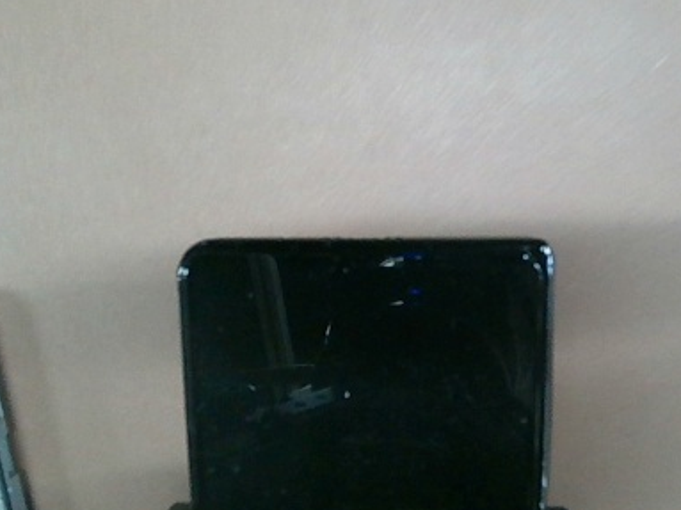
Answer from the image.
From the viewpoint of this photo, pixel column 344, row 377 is 131 millimeters away.
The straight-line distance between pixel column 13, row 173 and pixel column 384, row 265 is 125 millimeters.
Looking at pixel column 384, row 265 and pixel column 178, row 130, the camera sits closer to pixel column 384, row 265.
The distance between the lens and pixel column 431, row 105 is 182 millimeters.
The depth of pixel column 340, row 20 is 184 millimeters.
